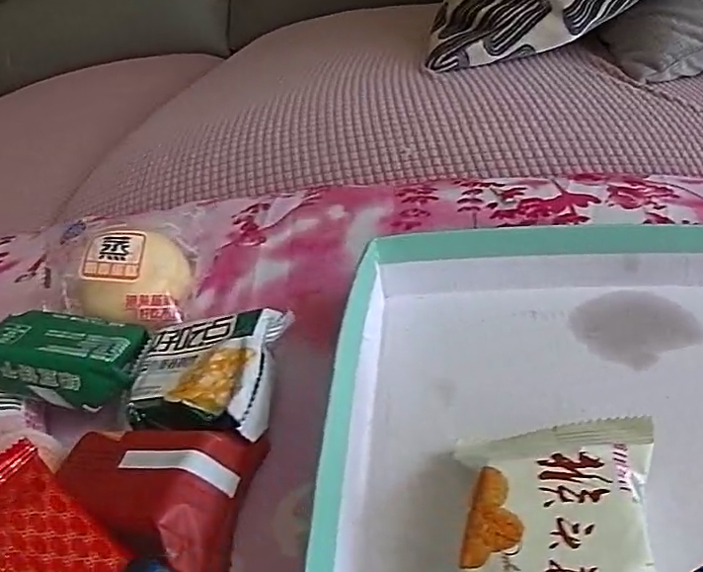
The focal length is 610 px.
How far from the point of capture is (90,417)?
24.7 cm

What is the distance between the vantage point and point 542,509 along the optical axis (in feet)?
0.51

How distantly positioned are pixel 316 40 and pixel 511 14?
11.97 inches

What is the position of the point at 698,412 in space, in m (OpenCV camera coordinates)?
(0.126, 0.043, 0.192)

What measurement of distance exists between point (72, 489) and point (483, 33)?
441 millimetres

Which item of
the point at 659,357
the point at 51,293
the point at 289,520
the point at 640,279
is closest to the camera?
the point at 289,520

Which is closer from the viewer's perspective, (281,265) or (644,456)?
(644,456)

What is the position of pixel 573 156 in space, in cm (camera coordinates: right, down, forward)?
(13.9, -8.7, 36.8)

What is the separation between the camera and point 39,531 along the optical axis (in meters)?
0.16

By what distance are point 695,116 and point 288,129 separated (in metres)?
0.30

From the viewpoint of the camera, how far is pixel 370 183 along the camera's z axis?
1.295 ft

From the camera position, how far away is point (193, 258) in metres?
0.30

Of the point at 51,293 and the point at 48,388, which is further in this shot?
the point at 51,293

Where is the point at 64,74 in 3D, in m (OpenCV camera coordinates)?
(-0.501, -0.382, 0.934)

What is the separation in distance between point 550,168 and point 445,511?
252 mm

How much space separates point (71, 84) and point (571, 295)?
0.88 meters

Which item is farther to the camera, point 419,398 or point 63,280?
point 63,280

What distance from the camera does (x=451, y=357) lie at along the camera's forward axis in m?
0.24

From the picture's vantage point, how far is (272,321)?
0.791 feet

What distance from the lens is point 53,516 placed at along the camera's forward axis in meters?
0.17

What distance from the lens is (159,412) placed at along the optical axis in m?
0.22

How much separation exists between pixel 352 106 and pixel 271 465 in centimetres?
32.4

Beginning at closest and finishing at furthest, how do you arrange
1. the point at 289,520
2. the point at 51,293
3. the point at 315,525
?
the point at 315,525 < the point at 289,520 < the point at 51,293
